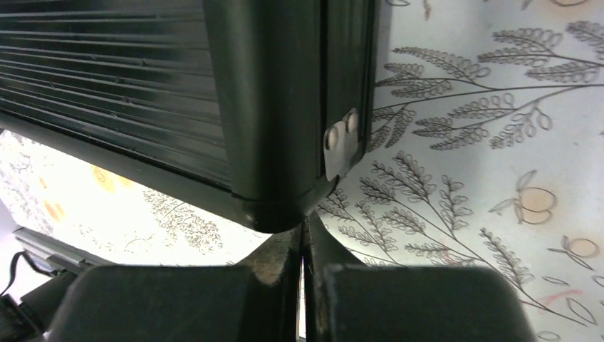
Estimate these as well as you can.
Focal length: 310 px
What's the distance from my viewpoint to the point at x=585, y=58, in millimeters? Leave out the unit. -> 77
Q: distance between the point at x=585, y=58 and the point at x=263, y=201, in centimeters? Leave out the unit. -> 8.8
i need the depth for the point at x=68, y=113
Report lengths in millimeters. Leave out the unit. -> 111
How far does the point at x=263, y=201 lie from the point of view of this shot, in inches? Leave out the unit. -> 2.7
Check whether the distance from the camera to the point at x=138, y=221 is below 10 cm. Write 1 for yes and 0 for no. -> 0
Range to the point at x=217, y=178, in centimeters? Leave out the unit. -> 7.6
